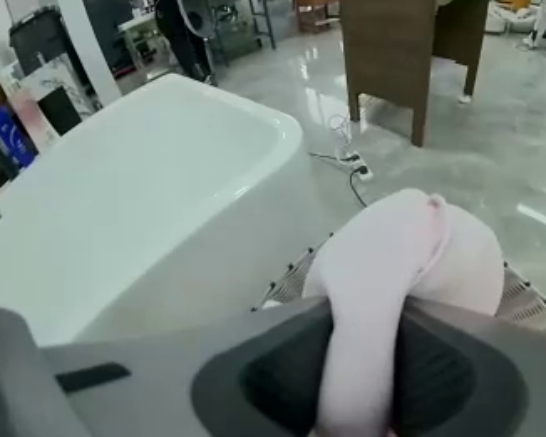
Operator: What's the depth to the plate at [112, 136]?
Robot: There isn't a plate in this view.
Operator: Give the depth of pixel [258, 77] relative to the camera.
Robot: Its depth is about 2.199 meters.
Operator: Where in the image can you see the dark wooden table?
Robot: [402, 30]
